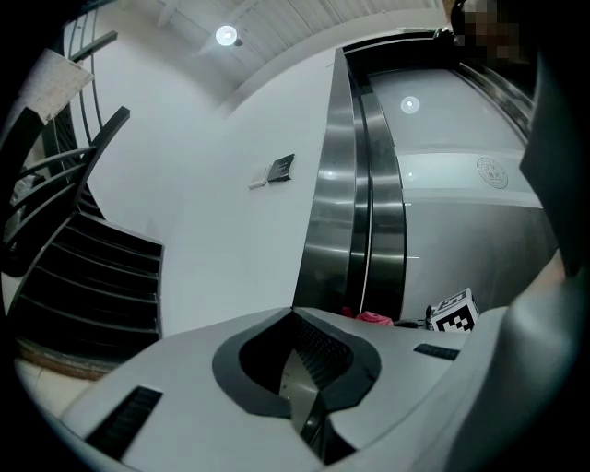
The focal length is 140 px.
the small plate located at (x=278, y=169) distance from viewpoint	399 millimetres.
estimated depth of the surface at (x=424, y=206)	309 millimetres.
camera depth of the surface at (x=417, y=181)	336 millimetres.
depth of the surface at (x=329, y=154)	261 millimetres.
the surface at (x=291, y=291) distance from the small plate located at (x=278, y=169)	342 millimetres.
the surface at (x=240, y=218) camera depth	452 millimetres.
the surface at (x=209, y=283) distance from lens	444 millimetres.
